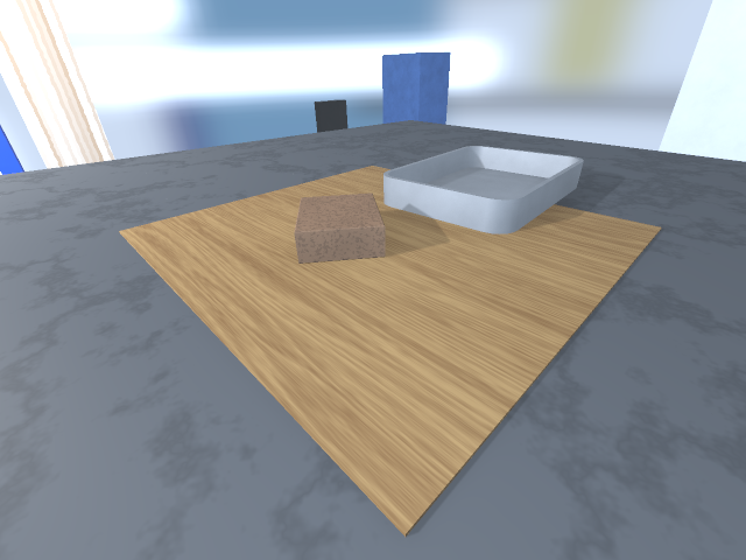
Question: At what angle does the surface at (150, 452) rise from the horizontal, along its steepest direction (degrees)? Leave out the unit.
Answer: 0

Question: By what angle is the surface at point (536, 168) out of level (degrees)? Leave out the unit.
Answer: 90

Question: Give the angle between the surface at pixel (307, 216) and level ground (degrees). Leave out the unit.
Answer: 0

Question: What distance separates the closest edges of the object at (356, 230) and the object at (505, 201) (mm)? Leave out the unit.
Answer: 43

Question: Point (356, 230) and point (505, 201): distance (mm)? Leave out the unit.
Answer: 146

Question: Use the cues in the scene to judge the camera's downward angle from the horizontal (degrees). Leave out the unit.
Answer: 31

